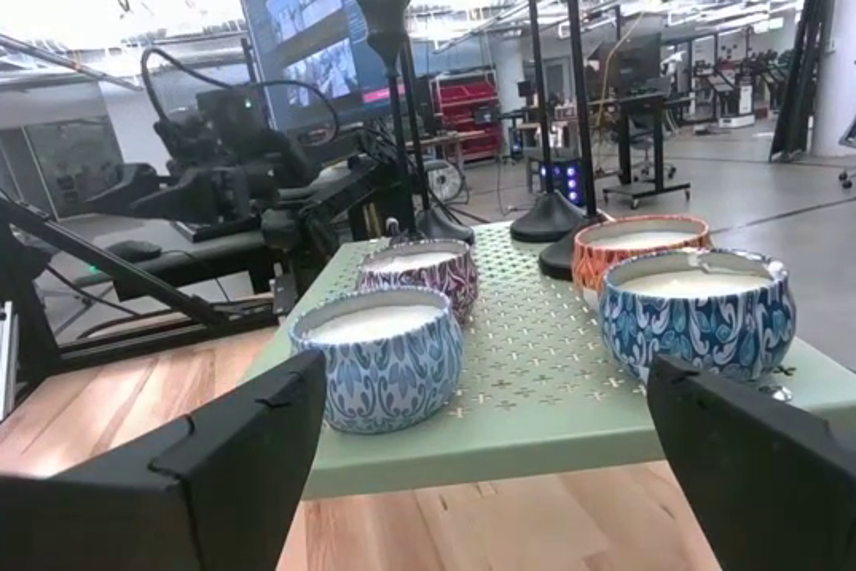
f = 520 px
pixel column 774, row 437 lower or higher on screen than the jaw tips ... lower
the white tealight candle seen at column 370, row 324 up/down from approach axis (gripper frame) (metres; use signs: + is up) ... -0.022
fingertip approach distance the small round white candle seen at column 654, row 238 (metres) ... 0.132
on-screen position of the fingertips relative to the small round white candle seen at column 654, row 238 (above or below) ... below
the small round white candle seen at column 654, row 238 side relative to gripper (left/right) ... right
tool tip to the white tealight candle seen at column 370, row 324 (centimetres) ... 8.5
